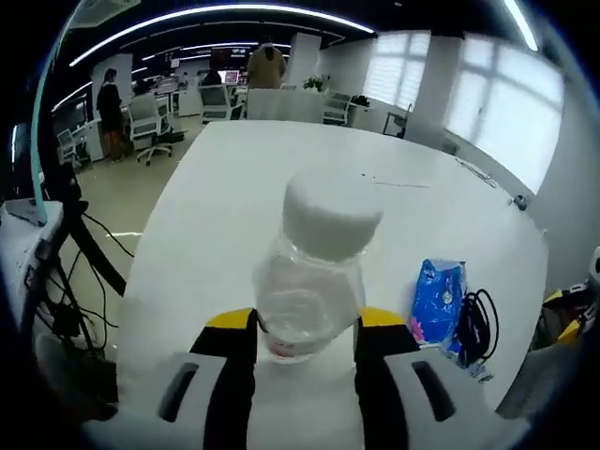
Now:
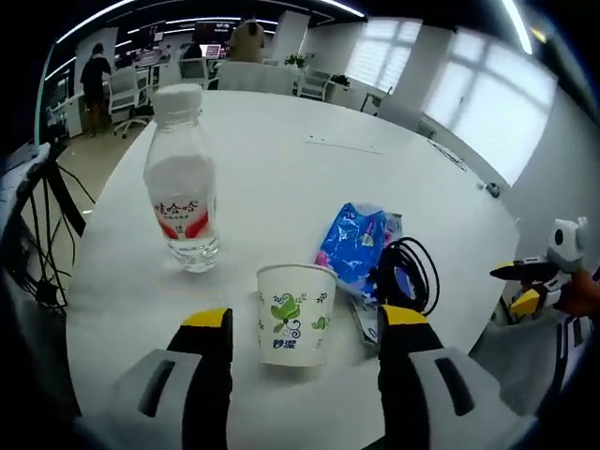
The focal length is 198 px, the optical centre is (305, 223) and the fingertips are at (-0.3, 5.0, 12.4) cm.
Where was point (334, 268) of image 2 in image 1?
[423, 331]
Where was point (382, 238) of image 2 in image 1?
[459, 294]
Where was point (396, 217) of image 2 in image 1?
[461, 265]
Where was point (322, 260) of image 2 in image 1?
[414, 326]
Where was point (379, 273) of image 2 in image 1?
[461, 331]
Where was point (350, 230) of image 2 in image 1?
[431, 288]
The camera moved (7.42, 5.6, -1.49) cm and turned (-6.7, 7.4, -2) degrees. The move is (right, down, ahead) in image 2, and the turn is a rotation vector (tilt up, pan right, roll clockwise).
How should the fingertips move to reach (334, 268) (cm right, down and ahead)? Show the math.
Same point in image 1: (423, 331)
Lens distortion: too large to triangulate
Estimated depth ≈ 21.3 cm
Right of the camera = (x - centre x) · depth / focal length = (334 - 305) · 21.3 / 198 = 3.1 cm
Down from the camera = (y - centre y) · depth / focal length = (268 - 223) · 21.3 / 198 = 4.8 cm
Offset = (right, down, depth) - fingertips = (3.1, 4.8, 21.3) - (-0.3, 5.0, 12.4) = (3.4, -0.2, 8.9) cm
Between the fingers? no
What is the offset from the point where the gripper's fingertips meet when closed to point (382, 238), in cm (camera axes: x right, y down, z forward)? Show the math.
Same point in image 1: (459, 294)
Lens distortion: too large to triangulate
Estimated depth ≈ 23.6 cm
Right of the camera ≈ 9.6 cm
Down from the camera ≈ 1.8 cm
Offset = (right, down, depth) - fingertips = (9.6, 1.8, 23.6) - (-0.3, 5.0, 12.4) = (9.9, -3.2, 11.2) cm
Between the fingers? no
